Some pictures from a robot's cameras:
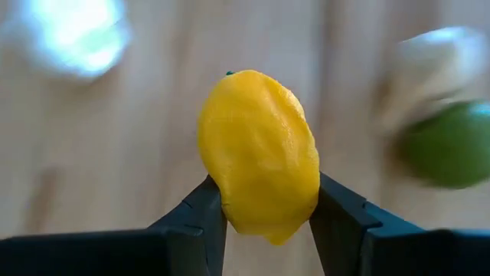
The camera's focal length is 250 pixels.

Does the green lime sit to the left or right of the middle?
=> Right.
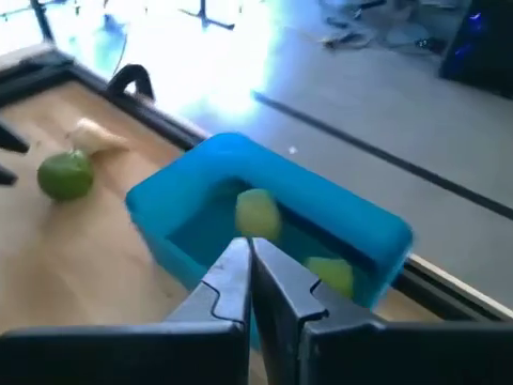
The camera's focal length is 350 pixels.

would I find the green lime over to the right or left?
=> Left.
